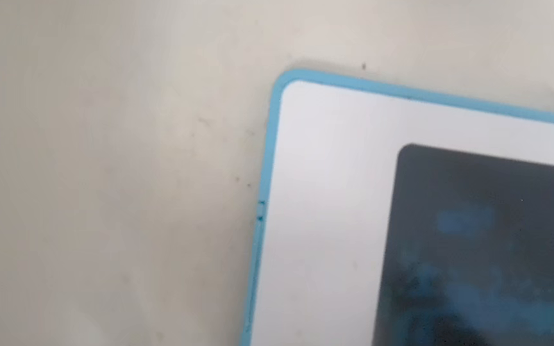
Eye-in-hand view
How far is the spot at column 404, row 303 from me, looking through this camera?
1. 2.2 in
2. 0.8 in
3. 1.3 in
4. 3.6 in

4.

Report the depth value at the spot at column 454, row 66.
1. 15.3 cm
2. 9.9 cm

2.

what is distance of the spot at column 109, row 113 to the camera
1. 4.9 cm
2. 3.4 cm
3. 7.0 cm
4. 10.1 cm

4.

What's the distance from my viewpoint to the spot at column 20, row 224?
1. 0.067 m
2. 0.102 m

2.

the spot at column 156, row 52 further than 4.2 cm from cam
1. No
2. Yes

2.

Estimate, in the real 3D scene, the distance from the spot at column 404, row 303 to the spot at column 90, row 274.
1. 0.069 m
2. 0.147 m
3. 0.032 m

1.

